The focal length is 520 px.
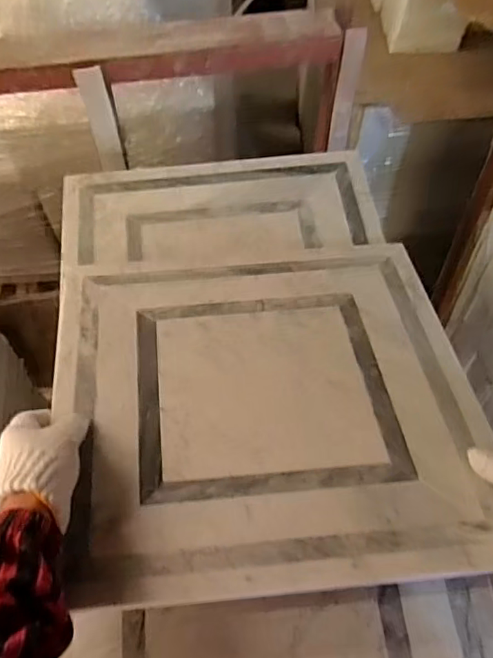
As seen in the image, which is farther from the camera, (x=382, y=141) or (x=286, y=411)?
(x=382, y=141)

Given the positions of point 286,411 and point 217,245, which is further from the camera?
point 217,245

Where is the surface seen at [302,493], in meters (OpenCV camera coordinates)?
(0.047, 0.142, 0.417)

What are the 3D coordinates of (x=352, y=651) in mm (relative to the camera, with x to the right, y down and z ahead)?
(88, 268, 386)

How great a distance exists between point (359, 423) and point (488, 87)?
93.0cm

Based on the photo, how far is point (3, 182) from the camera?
1254 millimetres

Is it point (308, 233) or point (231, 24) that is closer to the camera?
point (308, 233)

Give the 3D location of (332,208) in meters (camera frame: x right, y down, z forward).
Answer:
(0.106, -0.138, 0.720)

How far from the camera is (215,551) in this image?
37.7 cm

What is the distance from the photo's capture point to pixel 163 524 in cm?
39.1

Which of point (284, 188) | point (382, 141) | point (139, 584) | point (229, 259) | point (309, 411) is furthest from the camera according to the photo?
point (382, 141)

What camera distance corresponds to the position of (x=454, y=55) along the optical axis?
4.022 feet

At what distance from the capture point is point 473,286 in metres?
1.03

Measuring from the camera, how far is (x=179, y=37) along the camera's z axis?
2.669ft

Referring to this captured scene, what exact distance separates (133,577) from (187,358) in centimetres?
22.8

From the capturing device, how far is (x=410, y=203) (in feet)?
4.39

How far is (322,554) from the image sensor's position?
0.38 m

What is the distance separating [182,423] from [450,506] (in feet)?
0.79

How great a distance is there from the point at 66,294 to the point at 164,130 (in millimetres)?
663

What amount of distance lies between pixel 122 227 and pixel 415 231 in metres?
0.88

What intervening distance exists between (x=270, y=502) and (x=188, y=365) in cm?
17.0

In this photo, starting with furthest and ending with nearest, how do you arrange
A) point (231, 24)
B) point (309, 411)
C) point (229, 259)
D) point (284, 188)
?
point (231, 24), point (284, 188), point (229, 259), point (309, 411)

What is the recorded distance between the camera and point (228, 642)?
38.2cm
